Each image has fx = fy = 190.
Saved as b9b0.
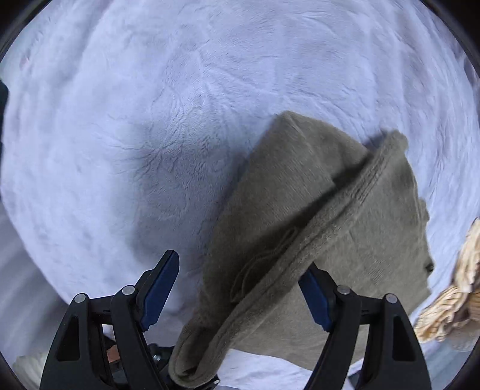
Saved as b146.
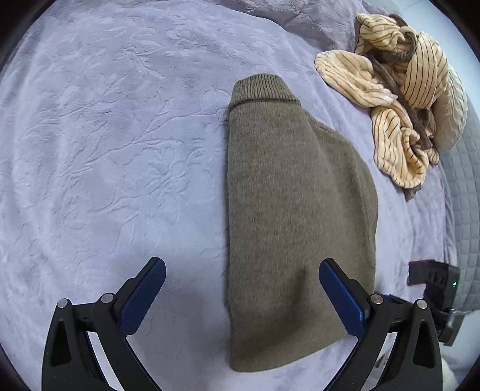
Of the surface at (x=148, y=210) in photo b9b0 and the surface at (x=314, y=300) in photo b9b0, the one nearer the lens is the surface at (x=314, y=300) in photo b9b0.
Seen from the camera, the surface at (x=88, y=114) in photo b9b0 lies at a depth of 11.0 cm.
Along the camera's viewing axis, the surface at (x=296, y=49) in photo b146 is 27.4 cm out.
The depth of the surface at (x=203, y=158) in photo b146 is 16.7 cm.
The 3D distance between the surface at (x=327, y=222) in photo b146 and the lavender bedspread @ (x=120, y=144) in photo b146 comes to 19.4 cm.
